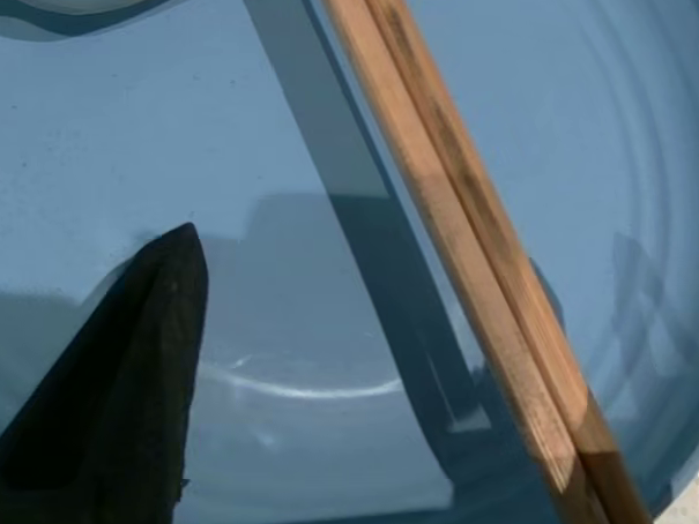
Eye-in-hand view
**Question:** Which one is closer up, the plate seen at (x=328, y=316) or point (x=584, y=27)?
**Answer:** The plate seen at (x=328, y=316).

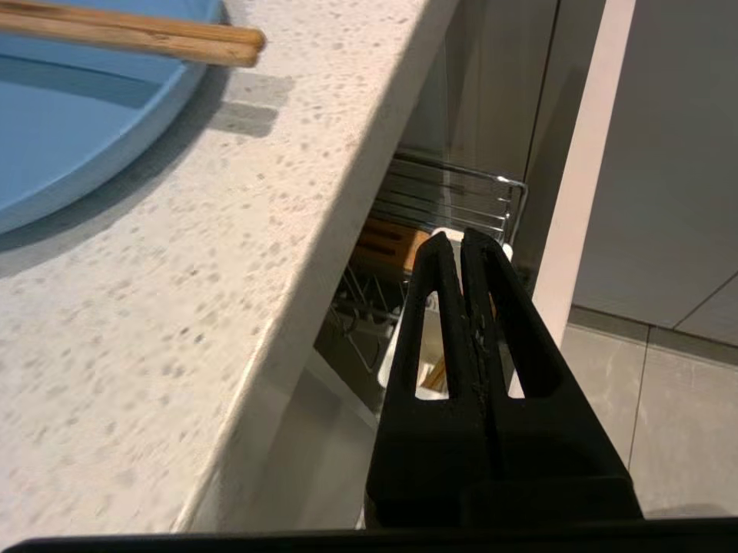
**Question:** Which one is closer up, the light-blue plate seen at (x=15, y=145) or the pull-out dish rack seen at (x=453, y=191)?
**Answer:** The light-blue plate.

